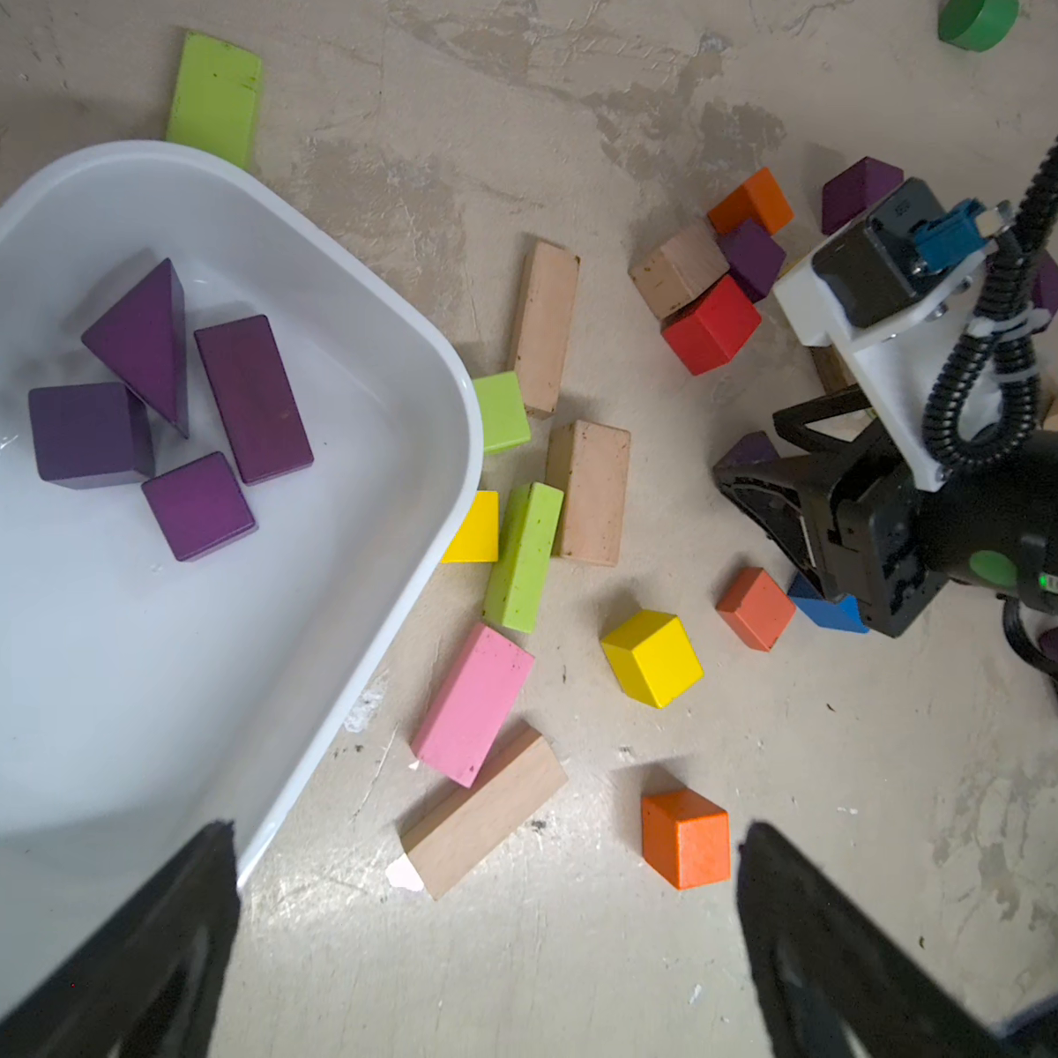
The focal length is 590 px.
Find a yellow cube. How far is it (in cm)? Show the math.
Position in the image: (653, 659)
Endpoints: (615, 677), (690, 640)
Span in pixels = sqrt((690 - 615)^2 + (677 - 640)^2) = 84 px
Actual span: about 3.8 cm
Distance = focal length * actual span / span in pixels = 590 * 3.8 / 84 = 26.7 cm
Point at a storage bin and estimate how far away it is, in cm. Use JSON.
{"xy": [314, 249], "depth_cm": 19.8}
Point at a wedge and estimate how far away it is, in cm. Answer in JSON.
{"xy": [146, 337], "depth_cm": 20.9}
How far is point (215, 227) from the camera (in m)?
0.213
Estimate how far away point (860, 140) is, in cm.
35.5
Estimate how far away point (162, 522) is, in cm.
20.9
